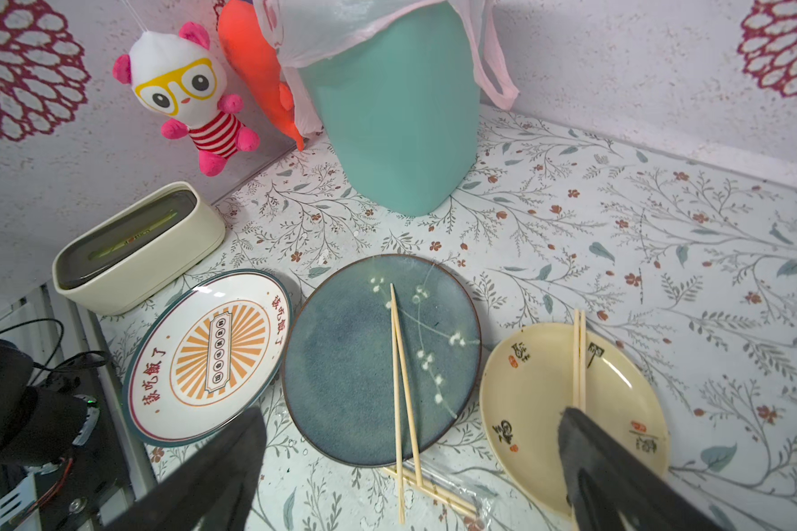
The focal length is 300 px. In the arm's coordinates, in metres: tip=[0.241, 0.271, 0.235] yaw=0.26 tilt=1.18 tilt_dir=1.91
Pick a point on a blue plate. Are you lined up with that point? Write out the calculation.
Blue plate: at (337, 378)
Spot straight below the gripper: (462, 495)
Gap right in the picture ≈ -0.124 m
Gap up in the picture ≈ 0.094 m
Picture right, in the arm's axes = (cos(yaw), sin(yaw)) = (cos(0.26), sin(0.26)) = (0.966, 0.257)
Picture up, in the arm's axes = (-sin(yaw), cos(yaw)) = (-0.257, 0.966)
Move = gap right * picture right + gap up * picture up = -0.124 * (0.966, 0.257) + 0.094 * (-0.257, 0.966) = (-0.144, 0.059) m
New position = tip + move = (0.241, 0.271) + (-0.144, 0.059) = (0.097, 0.330) m
Distance to move = sqrt((-0.144)^2 + 0.059^2) = 0.156 m
Lined up (within 0.02 m)? 0.156 >= 0.02, so no
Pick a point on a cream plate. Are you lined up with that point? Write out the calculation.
Cream plate: at (208, 355)
Spot straight below the gripper: (462, 495)
Gap right in the picture ≈ -0.297 m
Gap up in the picture ≈ 0.129 m
Picture right, in the arm's axes = (cos(yaw), sin(yaw)) = (cos(0.26), sin(0.26)) = (0.966, 0.257)
Picture up, in the arm's axes = (-sin(yaw), cos(yaw)) = (-0.257, 0.966)
Move = gap right * picture right + gap up * picture up = -0.297 * (0.966, 0.257) + 0.129 * (-0.257, 0.966) = (-0.320, 0.048) m
New position = tip + move = (0.241, 0.271) + (-0.320, 0.048) = (-0.079, 0.319) m
Distance to move = sqrt((-0.320)^2 + 0.048^2) = 0.324 m
Lined up (within 0.02 m)? 0.324 >= 0.02, so no
